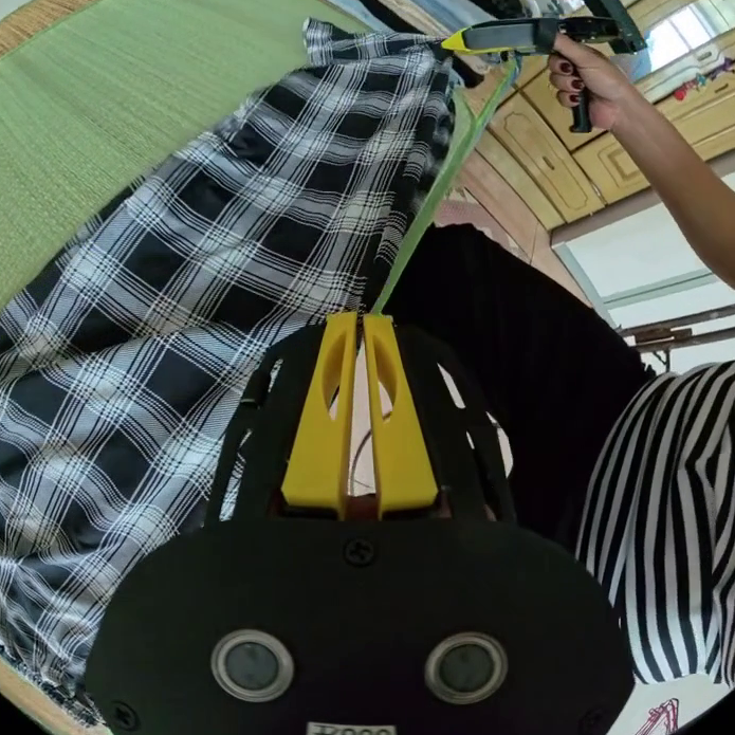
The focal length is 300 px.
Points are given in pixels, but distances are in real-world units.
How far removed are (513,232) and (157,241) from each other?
67.37 inches

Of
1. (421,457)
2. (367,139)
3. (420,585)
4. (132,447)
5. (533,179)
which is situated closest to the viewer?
(420,585)

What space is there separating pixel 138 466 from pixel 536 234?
2.024 m

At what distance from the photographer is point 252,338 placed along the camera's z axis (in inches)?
9.04

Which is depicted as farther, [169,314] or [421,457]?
[169,314]

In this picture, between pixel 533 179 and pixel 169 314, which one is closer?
pixel 169 314

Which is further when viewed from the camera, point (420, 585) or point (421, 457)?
point (421, 457)

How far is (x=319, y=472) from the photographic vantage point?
0.071 metres

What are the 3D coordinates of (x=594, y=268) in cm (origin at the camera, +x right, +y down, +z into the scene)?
(146.6, -58.6, 151.1)

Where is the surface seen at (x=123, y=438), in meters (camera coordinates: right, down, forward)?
(-0.191, 0.062, 0.186)

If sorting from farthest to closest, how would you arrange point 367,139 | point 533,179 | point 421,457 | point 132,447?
1. point 533,179
2. point 367,139
3. point 132,447
4. point 421,457

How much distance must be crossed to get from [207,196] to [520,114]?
165.5 centimetres

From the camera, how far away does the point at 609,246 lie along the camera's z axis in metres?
1.308

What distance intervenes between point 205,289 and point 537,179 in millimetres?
1857

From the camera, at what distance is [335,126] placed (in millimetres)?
284

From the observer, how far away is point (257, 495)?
2.55 inches

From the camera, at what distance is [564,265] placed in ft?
5.402

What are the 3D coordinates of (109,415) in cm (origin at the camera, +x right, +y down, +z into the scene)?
(-20.3, 4.5, 18.3)

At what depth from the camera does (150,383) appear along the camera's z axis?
0.198 m

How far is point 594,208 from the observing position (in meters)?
1.246

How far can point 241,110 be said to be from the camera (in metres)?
0.237

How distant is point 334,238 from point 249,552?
0.268 m

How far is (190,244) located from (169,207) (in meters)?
0.046
